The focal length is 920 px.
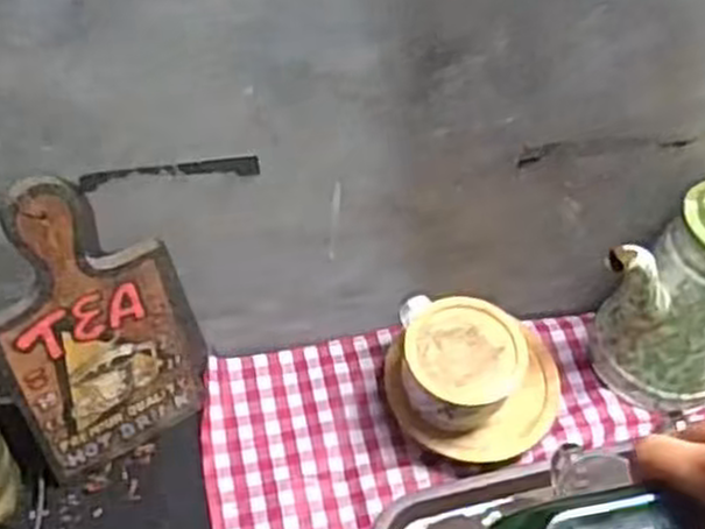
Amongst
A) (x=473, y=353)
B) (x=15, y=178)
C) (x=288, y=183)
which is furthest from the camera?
(x=473, y=353)

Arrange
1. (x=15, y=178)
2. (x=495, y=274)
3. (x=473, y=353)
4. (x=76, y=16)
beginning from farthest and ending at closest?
1. (x=495, y=274)
2. (x=473, y=353)
3. (x=15, y=178)
4. (x=76, y=16)

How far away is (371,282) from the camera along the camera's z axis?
0.818m

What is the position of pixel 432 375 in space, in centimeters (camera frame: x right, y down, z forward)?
(6.4, 8.9, 73.3)

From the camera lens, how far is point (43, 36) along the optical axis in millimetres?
534

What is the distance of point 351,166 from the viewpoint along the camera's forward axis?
2.230 feet

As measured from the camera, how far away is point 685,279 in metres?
0.761

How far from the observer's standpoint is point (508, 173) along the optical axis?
28.36 inches

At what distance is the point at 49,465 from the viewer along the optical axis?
0.755 metres

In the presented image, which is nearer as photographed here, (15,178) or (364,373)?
(15,178)

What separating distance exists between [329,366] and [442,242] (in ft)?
0.553

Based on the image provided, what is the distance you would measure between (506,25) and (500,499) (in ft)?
1.345

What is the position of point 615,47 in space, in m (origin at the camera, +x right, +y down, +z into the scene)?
(0.181, -0.150, 0.635)

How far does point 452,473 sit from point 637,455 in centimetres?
45.0

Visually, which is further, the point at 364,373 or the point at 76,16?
the point at 364,373

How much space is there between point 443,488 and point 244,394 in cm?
20.0

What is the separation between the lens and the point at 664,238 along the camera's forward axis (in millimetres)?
779

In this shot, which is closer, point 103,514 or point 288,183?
point 288,183

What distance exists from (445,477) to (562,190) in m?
0.264

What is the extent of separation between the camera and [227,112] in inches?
24.06

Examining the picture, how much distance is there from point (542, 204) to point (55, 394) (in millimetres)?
425

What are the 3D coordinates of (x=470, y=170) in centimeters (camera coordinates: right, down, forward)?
(9.0, -7.2, 70.6)

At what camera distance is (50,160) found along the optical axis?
0.610m
